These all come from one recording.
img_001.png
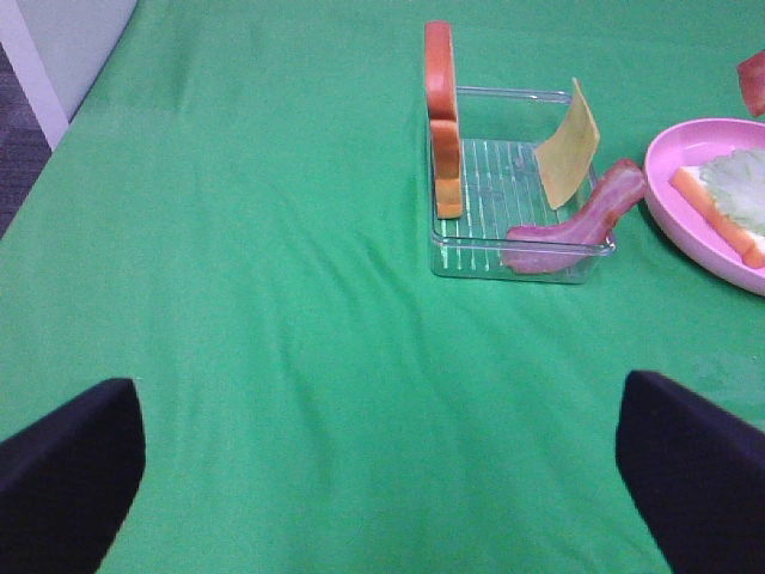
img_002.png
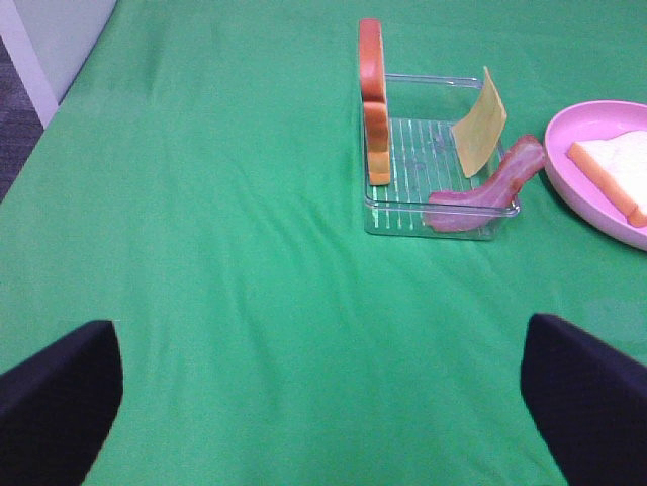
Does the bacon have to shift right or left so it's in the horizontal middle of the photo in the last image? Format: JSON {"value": "left"}
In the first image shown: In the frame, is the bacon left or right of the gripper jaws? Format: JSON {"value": "right"}
